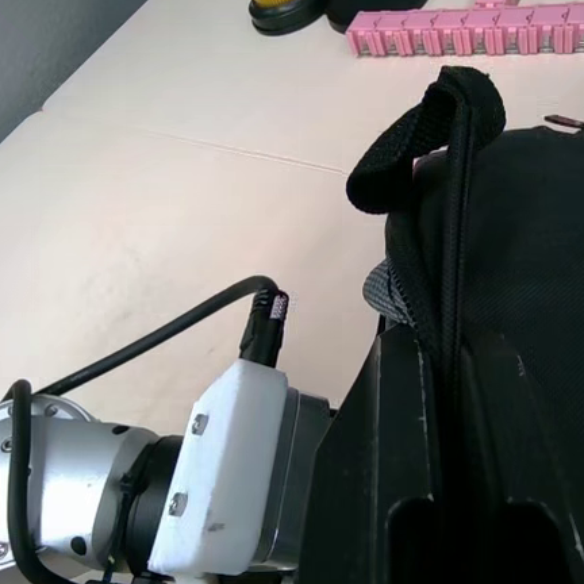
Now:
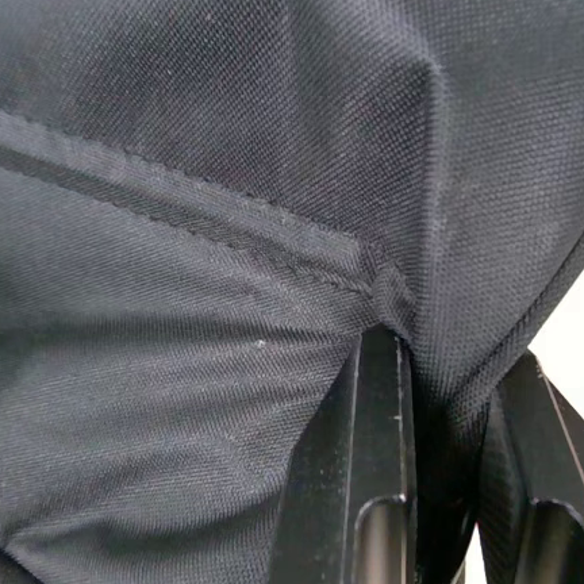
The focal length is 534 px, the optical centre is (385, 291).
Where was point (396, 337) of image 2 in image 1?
on the gripper
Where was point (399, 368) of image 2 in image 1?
on the gripper
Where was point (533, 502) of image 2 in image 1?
on the gripper
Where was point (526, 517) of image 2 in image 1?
on the gripper
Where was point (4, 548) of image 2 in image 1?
out of view
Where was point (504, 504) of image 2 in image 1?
on the gripper
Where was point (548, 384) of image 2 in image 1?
on the gripper
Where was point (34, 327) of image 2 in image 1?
out of view
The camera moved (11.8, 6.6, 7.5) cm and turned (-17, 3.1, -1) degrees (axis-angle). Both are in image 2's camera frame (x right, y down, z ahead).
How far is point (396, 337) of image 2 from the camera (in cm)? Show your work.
In image 1: it moves with the camera, so can't triangulate
Depth ≈ 7.8 cm
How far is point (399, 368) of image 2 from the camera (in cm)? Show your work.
In image 1: it moves with the camera, so can't triangulate
Depth ≈ 7.1 cm
